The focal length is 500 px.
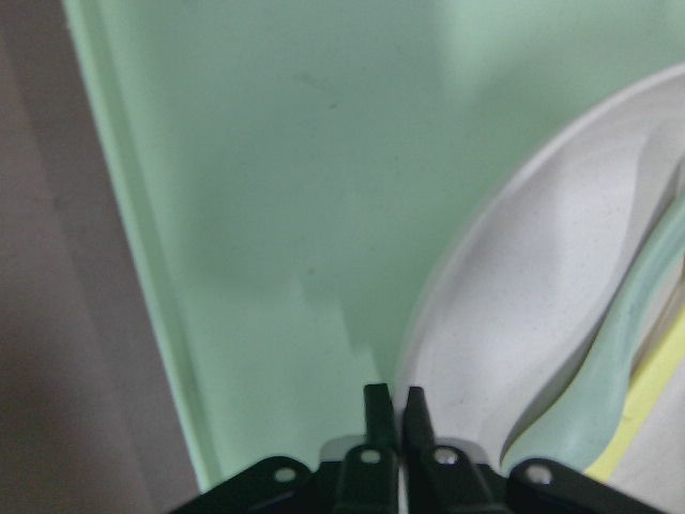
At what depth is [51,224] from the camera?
13.2 cm

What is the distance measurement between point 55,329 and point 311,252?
0.077 m

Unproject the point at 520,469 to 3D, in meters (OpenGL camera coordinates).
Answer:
(0.038, -0.046, -0.108)

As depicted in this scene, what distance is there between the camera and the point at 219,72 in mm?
138

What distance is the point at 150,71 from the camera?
5.21 inches

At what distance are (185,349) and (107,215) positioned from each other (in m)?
0.046

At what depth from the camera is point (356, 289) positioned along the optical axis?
0.167 meters

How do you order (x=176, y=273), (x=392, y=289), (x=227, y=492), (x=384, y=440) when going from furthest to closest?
(x=392, y=289) > (x=176, y=273) > (x=384, y=440) > (x=227, y=492)

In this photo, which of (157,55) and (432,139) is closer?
(157,55)

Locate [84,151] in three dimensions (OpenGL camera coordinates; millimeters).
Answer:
(-69, 28, -131)

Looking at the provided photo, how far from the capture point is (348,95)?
15.2 cm

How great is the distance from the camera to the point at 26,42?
0.398ft

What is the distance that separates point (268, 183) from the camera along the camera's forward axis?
15.0cm

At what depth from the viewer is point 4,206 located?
128 millimetres

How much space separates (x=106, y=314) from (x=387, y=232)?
9.0 centimetres

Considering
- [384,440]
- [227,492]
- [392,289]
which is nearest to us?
[227,492]

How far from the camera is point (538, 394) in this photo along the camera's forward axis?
175mm

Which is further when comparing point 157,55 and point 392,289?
point 392,289

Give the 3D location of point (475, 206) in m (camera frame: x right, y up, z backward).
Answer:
(0.045, 0.018, -0.171)

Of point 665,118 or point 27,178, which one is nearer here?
point 27,178

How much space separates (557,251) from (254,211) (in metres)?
0.098

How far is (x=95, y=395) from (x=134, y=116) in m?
0.081

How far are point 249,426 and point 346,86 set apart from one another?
113 mm
